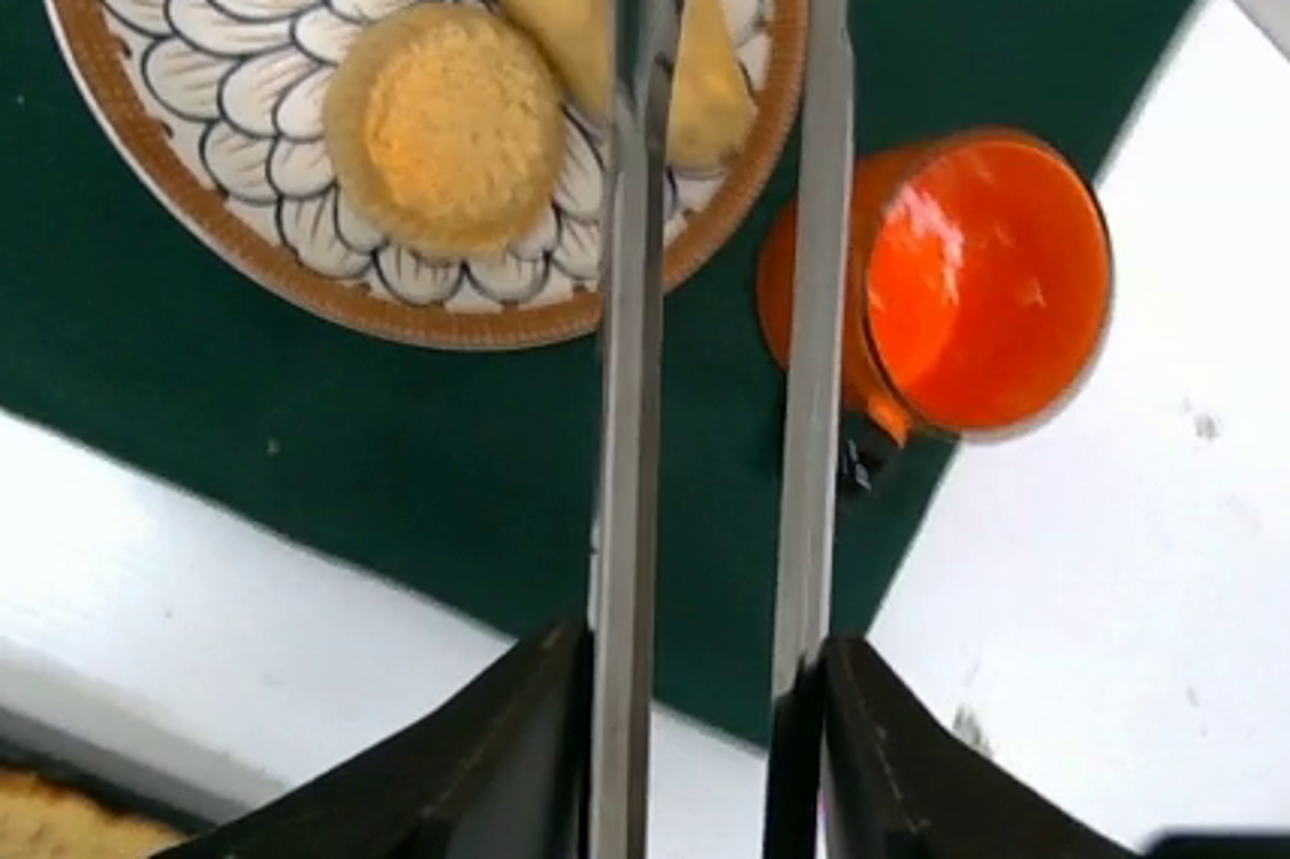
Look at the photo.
Prompt: Against the plate seen at (116,103), is the orange mug positioned right or left in this shot?
Response: right

Prompt: Judging by the image, which way, down or up, should the orange mug go to reach the round roll?
Response: up

Prompt: On the screen, to get to the orange mug, which vertical direction does the plate seen at (116,103) need to take?
Response: down

Prompt: If we moved the round roll instead of the camera, which way sideways would it need to go to be horizontally centred in the photo?
Response: right

Prompt: Is the round roll under 0.1 metres across? (yes/no)
Response: yes

